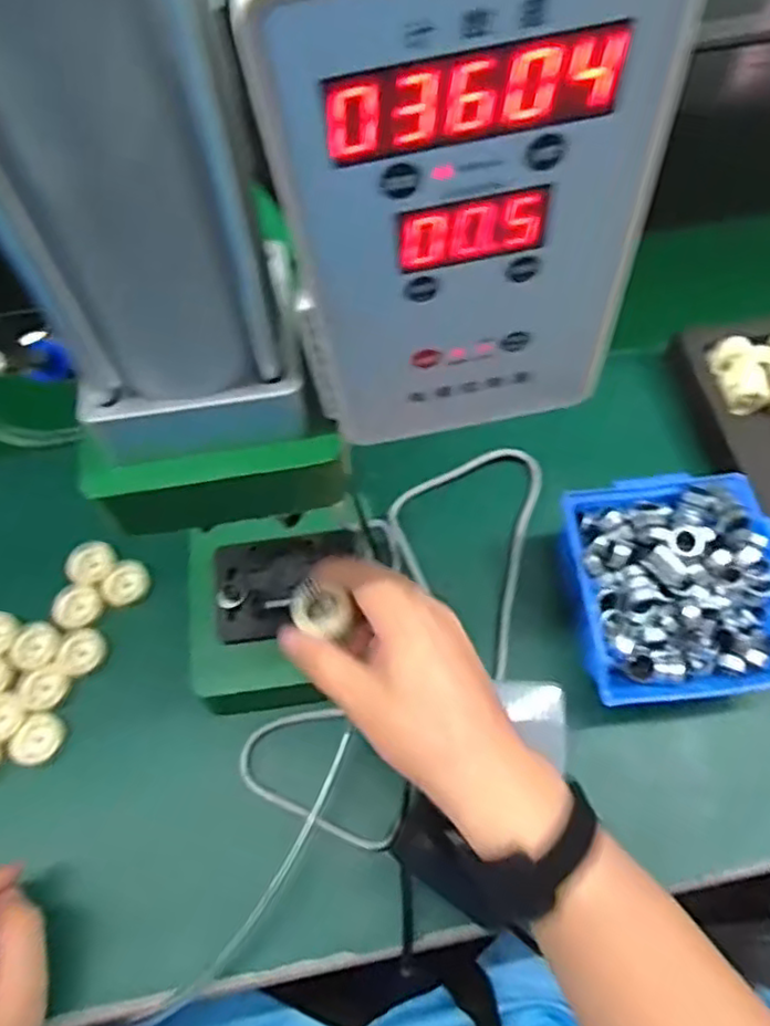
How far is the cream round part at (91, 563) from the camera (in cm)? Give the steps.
Edge pixels: (66, 559), (119, 559)
Real size ≈ 3.8 cm
Size in the image = 119 - 66 = 53 px
Focal length ≈ 730 px
Depth = focal length · real size / size in the image = 730 · 3.8 / 53 = 52.3 cm
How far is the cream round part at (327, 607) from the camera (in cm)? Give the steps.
Edge pixels: (289, 602), (356, 621)
Real size ≈ 3.7 cm
Size in the image = √((356 - 289)² + (621 - 602)²) = 70 px
Depth = focal length · real size / size in the image = 730 · 3.7 / 70 = 38.6 cm
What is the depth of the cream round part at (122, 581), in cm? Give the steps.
Edge pixels: (99, 585), (151, 585)
Real size ≈ 3.7 cm
Size in the image = 151 - 99 = 52 px
Depth = focal length · real size / size in the image = 730 · 3.7 / 52 = 51.9 cm
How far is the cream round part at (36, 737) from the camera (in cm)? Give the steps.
Edge pixels: (56, 715), (18, 765)
Real size ≈ 4.1 cm
Size in the image = √((56 - 18)² + (765 - 715)²) = 63 px
Depth = focal length · real size / size in the image = 730 · 4.1 / 63 = 47.5 cm
